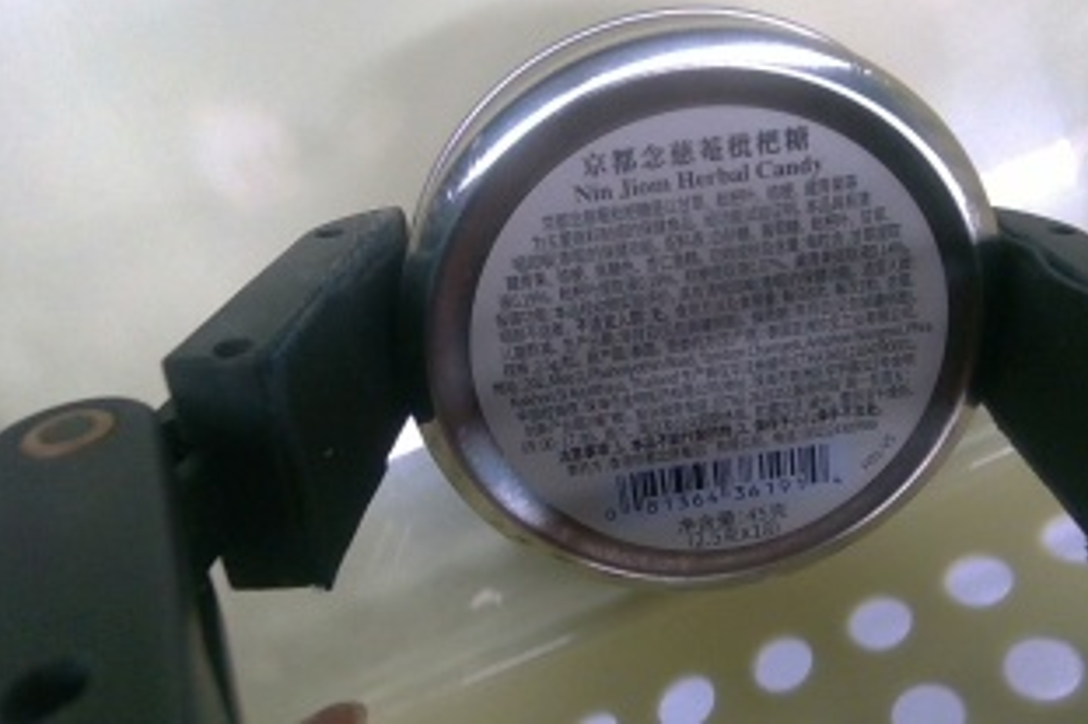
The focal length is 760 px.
A grasp on the round silver-topped can at x=704, y=225 requires a jaw opening of about 0.070 m.
